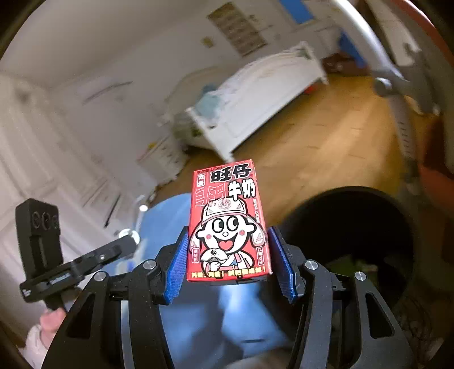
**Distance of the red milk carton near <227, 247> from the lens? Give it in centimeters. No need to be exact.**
I'd say 10 centimeters.

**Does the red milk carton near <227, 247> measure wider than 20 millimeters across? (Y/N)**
Y

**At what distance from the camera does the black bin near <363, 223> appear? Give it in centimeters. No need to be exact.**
It's roughly 29 centimeters from the lens.

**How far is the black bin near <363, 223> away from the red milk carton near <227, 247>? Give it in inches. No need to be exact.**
My estimate is 14 inches.

